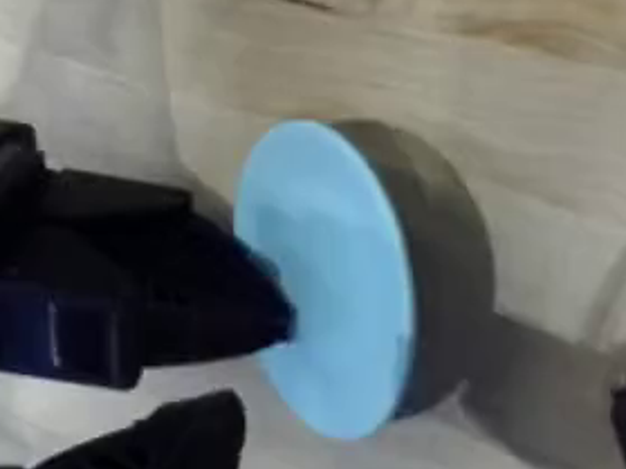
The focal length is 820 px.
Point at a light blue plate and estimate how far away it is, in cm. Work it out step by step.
Position in the image: (315, 218)
Edge pixels: (299, 122), (359, 437)
Span in the image = √((359 - 299)² + (437 - 122)²) = 321 px
Physical span ≈ 11.1 cm
Distance from the camera = focal length · physical span / span in the image = 820 · 11.1 / 321 = 28.4 cm
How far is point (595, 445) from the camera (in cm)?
28.4
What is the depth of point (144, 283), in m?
0.284
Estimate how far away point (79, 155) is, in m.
0.375
